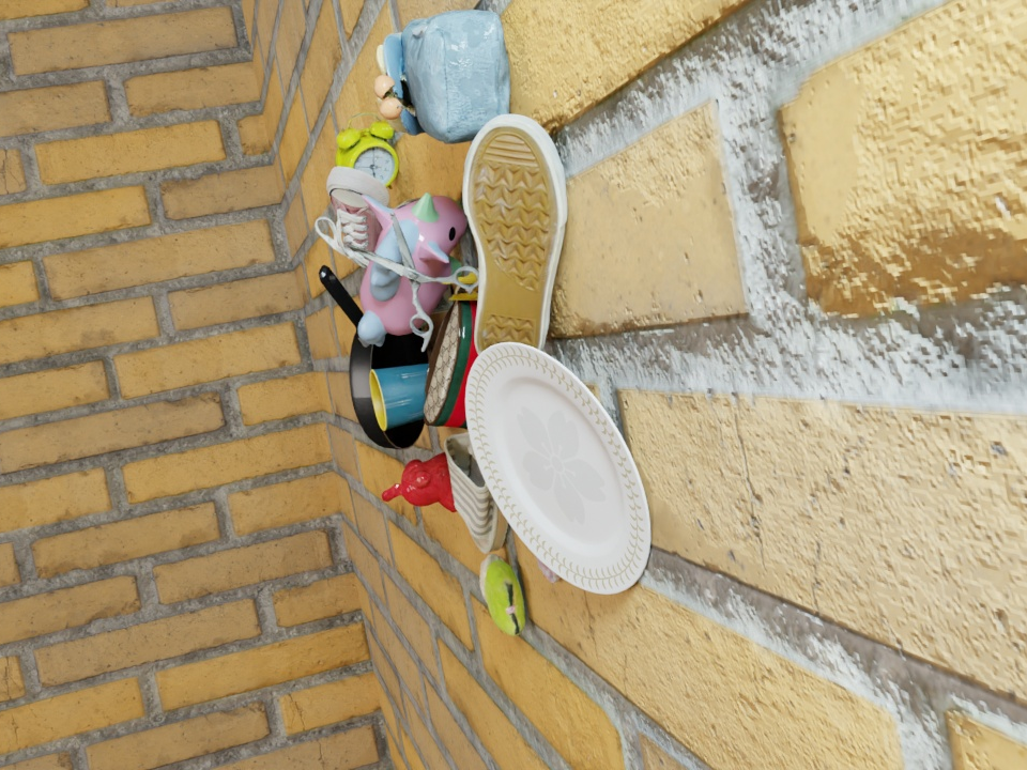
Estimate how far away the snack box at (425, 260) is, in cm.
128.9
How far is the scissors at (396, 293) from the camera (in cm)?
102.8
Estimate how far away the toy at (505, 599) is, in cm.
122.0
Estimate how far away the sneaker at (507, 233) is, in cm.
86.4
